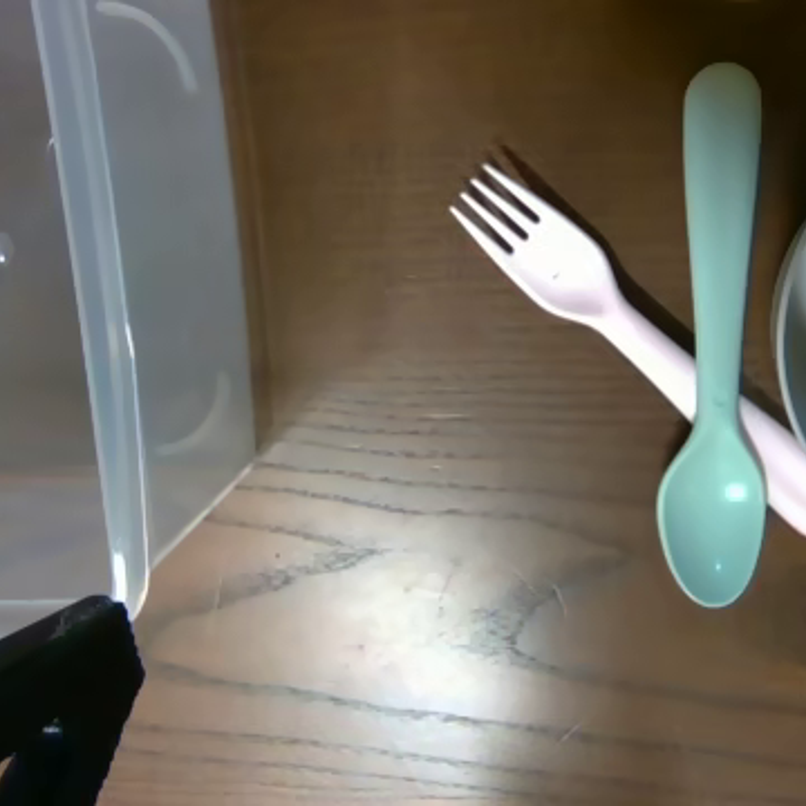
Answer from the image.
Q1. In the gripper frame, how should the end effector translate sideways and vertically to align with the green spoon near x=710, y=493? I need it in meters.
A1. 0.076 meters to the right and 0.051 meters down

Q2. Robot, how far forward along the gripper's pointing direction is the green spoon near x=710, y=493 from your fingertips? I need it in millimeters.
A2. 125 millimeters

